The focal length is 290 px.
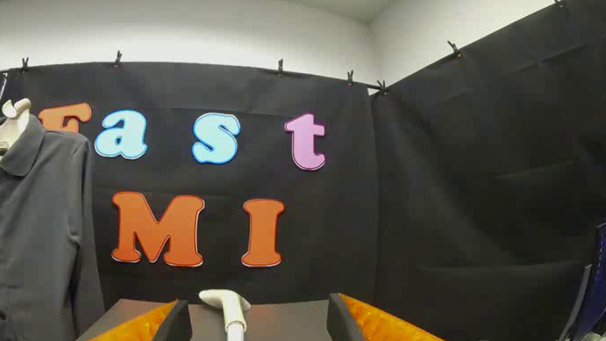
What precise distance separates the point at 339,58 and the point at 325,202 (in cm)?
163.4

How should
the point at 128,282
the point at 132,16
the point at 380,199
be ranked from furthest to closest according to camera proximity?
the point at 132,16
the point at 380,199
the point at 128,282

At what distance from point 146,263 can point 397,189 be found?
4.106 ft

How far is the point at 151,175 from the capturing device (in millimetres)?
1122

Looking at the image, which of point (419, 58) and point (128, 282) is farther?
point (419, 58)

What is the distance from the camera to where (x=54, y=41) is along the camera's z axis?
142.4 centimetres

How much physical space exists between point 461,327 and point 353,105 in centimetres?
138.4

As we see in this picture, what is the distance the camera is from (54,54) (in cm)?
141.8

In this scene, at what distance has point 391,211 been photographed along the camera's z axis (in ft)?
4.783

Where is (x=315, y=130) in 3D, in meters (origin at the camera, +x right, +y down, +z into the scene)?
(0.065, -0.231, 1.474)

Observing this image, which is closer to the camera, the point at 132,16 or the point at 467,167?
the point at 467,167

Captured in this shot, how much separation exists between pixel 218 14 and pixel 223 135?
5.002ft

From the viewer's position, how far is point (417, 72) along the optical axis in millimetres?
1402

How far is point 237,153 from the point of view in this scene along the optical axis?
4.252ft

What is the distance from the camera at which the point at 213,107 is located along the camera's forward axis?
4.286 ft

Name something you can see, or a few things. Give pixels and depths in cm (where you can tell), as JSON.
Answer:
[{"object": "pale mannequin form", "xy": [10, 124]}, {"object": "dark grey buttoned shirt", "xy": [17, 244], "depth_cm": 34.1}]

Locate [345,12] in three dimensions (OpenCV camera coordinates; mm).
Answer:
(483, -1791, 2503)

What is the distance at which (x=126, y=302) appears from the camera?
53.7 cm
